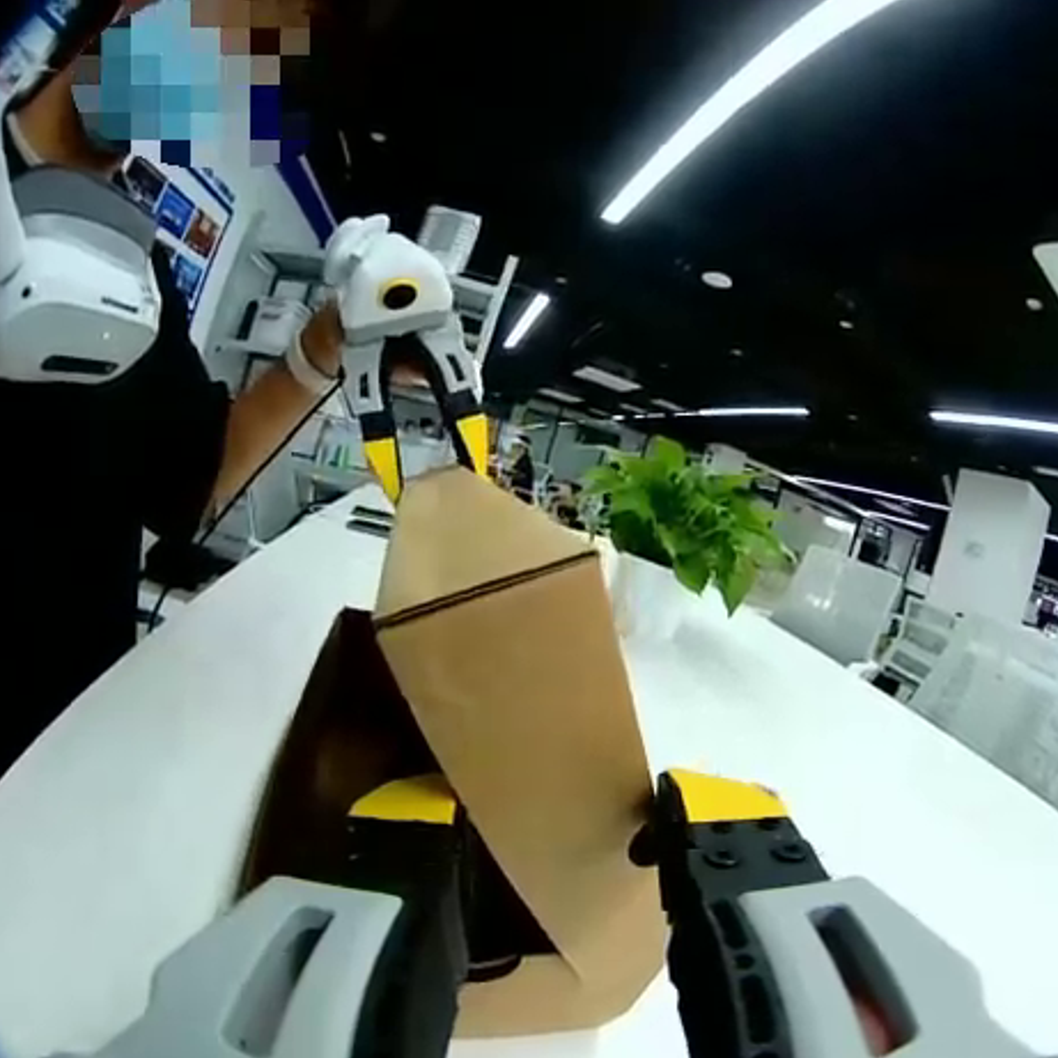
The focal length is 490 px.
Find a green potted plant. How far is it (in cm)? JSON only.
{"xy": [682, 519], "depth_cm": 72.4}
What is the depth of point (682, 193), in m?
2.075
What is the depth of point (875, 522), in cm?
489.9
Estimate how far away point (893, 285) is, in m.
2.026
